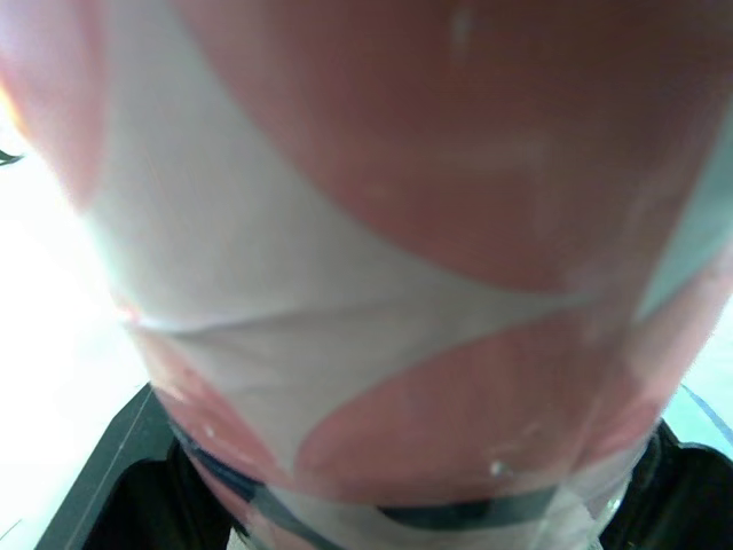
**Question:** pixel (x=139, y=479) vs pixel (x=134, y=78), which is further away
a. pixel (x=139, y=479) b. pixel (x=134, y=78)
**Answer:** a. pixel (x=139, y=479)

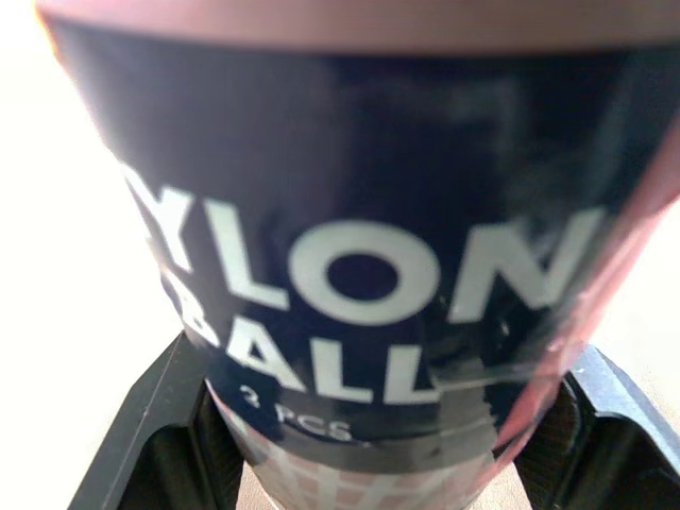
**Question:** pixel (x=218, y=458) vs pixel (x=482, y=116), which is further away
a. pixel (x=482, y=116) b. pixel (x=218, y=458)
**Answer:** b. pixel (x=218, y=458)

